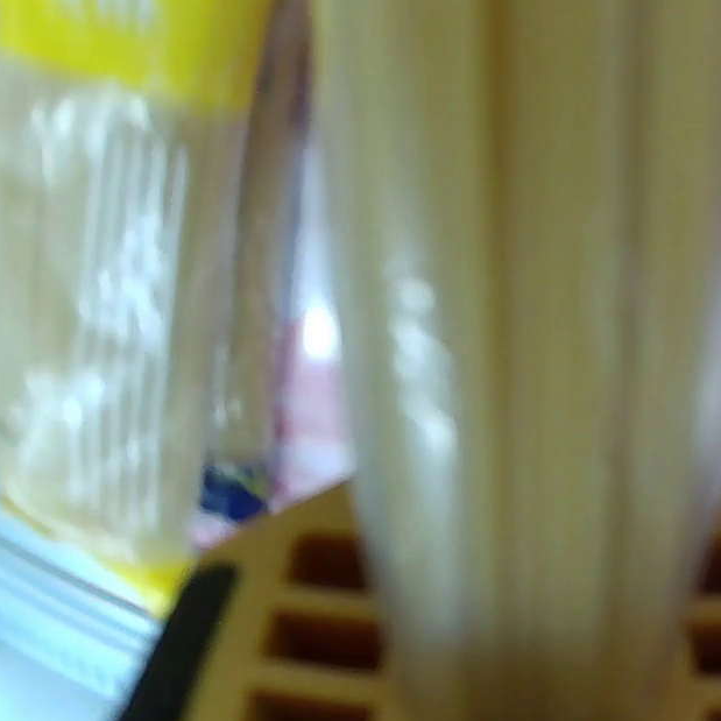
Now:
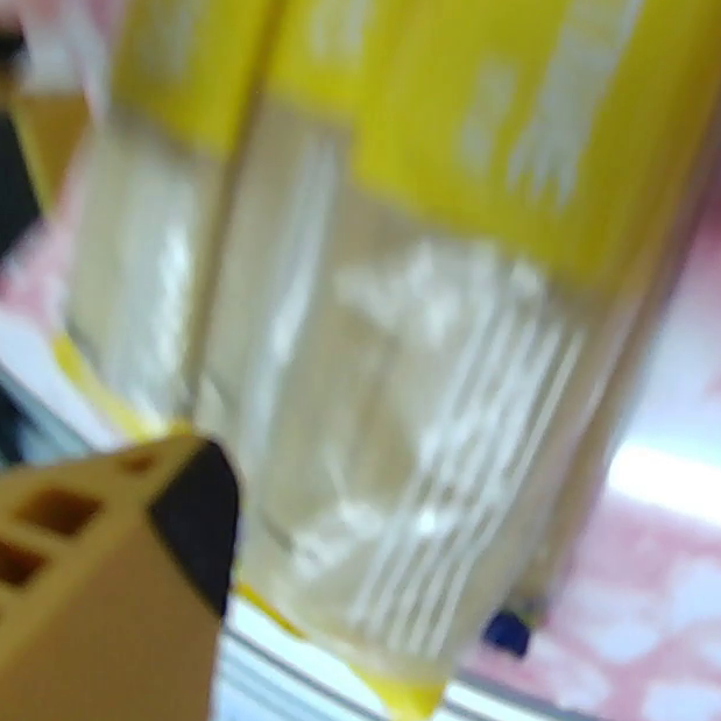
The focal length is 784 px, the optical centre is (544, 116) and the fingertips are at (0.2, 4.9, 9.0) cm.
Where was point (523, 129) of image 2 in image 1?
out of view
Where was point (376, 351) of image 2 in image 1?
[30, 213]
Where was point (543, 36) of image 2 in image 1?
out of view
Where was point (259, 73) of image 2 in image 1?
out of view
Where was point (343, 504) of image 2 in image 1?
[27, 373]
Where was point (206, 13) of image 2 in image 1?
out of view
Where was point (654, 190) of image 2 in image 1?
out of view
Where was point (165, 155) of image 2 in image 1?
out of view
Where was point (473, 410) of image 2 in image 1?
[109, 251]
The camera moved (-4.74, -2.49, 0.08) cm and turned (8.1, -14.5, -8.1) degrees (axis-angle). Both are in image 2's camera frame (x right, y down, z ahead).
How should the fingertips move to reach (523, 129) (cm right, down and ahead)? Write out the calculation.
Same point in image 1: out of view, so can't triangulate
Estimated depth ≈ 17.3 cm
Right of the camera = (x − centre x) × depth / focal length = (523 − 544) × 17.3 / 784 = -0.5 cm
Down from the camera = (y − centre y) × depth / focal length = (129 − 116) × 17.3 / 784 = 0.3 cm
From the fingertips = (right, down, depth) − fingertips = (-0.5, 0.3, 17.3) − (0.2, 4.9, 9.0) = (-0.7, -4.6, 8.3) cm
Between the fingers? no
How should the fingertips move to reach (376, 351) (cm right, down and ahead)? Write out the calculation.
Same point in image 1: (30, 213)
Lens distortion: too large to triangulate
Estimated depth ≈ 18.3 cm
Right of the camera ≈ -4.1 cm
Down from the camera ≈ 5.8 cm
From the fingertips = (right, down, depth) − fingertips = (-4.1, 5.8, 18.3) − (0.2, 4.9, 9.0) = (-4.3, 0.9, 9.3) cm
Between the fingers? no
